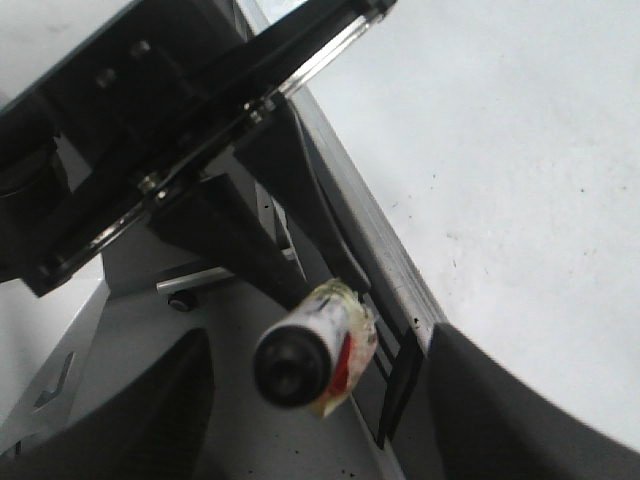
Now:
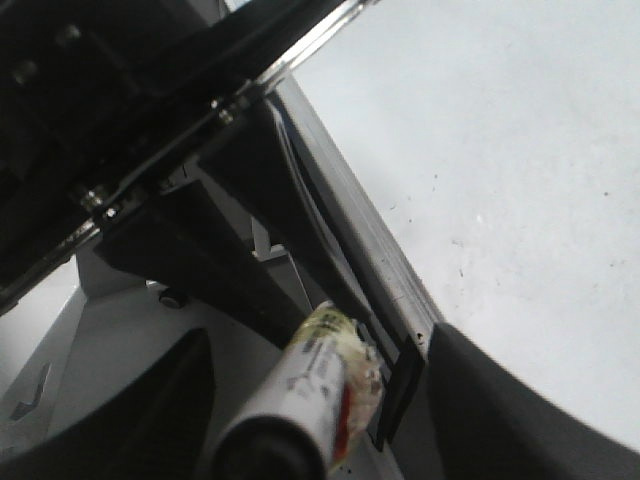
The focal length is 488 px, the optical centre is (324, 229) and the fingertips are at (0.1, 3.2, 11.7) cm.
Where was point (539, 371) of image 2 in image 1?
[520, 351]
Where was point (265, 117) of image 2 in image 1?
[288, 116]
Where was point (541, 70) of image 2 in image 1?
[529, 79]
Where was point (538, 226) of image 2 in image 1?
[523, 220]
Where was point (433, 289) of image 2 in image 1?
[429, 278]
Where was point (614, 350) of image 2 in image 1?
[585, 329]
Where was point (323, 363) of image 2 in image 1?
[331, 307]
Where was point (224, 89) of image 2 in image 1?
[254, 94]
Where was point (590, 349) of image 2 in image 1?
[565, 328]
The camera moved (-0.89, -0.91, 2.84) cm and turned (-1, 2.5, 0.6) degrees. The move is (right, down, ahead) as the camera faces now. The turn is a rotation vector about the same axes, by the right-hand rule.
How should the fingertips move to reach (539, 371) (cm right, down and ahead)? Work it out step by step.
In image 1: (520, 351)
Lens distortion: small
Corrected for the turn = (520, 351) rotated by (1, -2.5, -0.6) degrees = (496, 338)
Parallax in x = 496 − 539 = -43 px
Pixels from centre = 496 − 324 = 172 px
Depth = (focal length × move right − pixels from centre × move ahead) ÷ parallax = (488 × (-0.89) − 172 × 2.84) ÷ (-43) = (-434.32 − 488.48) ÷ (-43) = -922.8 ÷ (-43) = 21.5 cm
Right of the camera = (x − centre x) × depth ÷ focal length = (539 − 324) × 21.5 ÷ 488 = 9.5 cm
Down from the camera = (y − centre y) × depth ÷ focal length = (371 − 229) × 21.5 ÷ 488 = 6.3 cm
From the fingertips = (right, down, depth) − fingertips = (9.5, 6.3, 21.5) − (0.1, 3.2, 11.7) = (9.4, 3.1, 9.8) cm
Would closing now pinch that exact spot? no
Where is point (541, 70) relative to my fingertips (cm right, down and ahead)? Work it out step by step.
In image 1: (529, 79)
Lens distortion: small
Corrected for the turn = (529, 79) rotated by (1, -2.5, -0.6) degrees = (504, 70)
Parallax in x = 504 − 541 = -37 px
Pixels from centre = 504 − 324 = 180 px
Depth = (focal length × move right − pixels from centre × move ahead) ÷ parallax = (488 × (-0.89) − 180 × 2.84) ÷ (-37) = (-434.32 − 511.2) ÷ (-37) = -945.52 ÷ (-37) = 25.6 cm
Right of the camera ≈ 11.2 cm
Down from the camera ≈ -8.2 cm
From the fingertips = (right, down, depth) − fingertips = (11.2, -8.2, 25.6) − (0.1, 3.2, 11.7) = (11.1, -11.4, 13.9) cm
Would closing now pinch that exact spot? no
